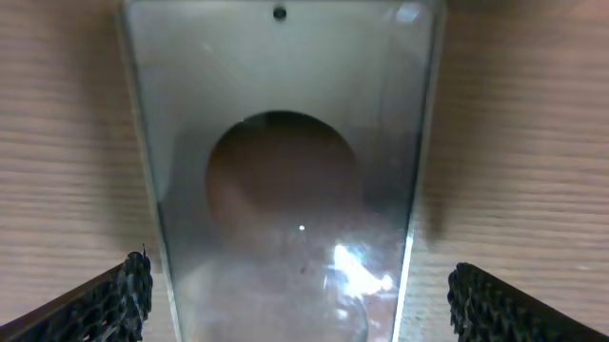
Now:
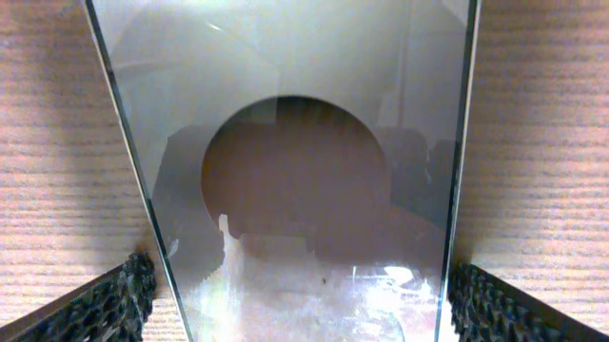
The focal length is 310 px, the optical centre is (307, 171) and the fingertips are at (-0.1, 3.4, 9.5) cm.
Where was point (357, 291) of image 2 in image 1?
[329, 280]
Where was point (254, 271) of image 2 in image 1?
[243, 262]
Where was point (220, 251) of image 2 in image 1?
[215, 240]
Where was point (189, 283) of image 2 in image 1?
[186, 269]
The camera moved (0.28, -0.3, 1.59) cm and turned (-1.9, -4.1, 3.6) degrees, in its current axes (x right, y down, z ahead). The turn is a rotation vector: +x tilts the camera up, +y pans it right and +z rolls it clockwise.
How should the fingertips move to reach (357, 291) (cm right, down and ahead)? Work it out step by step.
Match in image 1: (329, 280)
Lens distortion: small
Without the rotation = (329, 280) rotated by (1.9, 4.1, -3.6) degrees = (358, 267)
Disparity in y = 267 - 291 = -24 px
Pixels from centre = 267 - 171 = 96 px
Depth = (focal length * move down - pixels from centre * move ahead) / disparity = (310 * (-0.3) - 96 * 1.59) / (-24) = (-93 - 152.64) / (-24) = -245.64 / (-24) = 10.2 cm
Right of the camera = (x - centre x) * depth / focal length = (357 - 307) * 10.2 / 310 = 1.6 cm
Down from the camera = (y - centre y) * depth / focal length = (291 - 171) * 10.2 / 310 = 3.9 cm
Offset = (right, down, depth) - fingertips = (1.6, 3.9, 10.2) - (-0.1, 3.4, 9.5) = (1.7, 0.5, 0.7) cm
Is that point where the fingertips would close? yes
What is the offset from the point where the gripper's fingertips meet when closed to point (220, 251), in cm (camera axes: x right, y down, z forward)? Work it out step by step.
Match in image 1: (215, 240)
Lens distortion: small
Without the rotation = (215, 240) rotated by (1.9, 4.1, -3.6) degrees = (243, 233)
Disparity in x = 243 - 220 = 23 px
Pixels from centre = 243 - 307 = -64 px
Depth = (focal length * move right - pixels from centre * move ahead) / disparity = (310 * 0.28 - (-64) * 1.59) / 23 = (86.8 - (-101.76)) / 23 = 188.56 / 23 = 8.2 cm
Right of the camera = (x - centre x) * depth / focal length = (220 - 307) * 8.2 / 310 = -2.3 cm
Down from the camera = (y - centre y) * depth / focal length = (251 - 171) * 8.2 / 310 = 2.1 cm
Offset = (right, down, depth) - fingertips = (-2.3, 2.1, 8.2) - (-0.1, 3.4, 9.5) = (-2.2, -1.3, -1.3) cm
Is that point where the fingertips would close? maybe
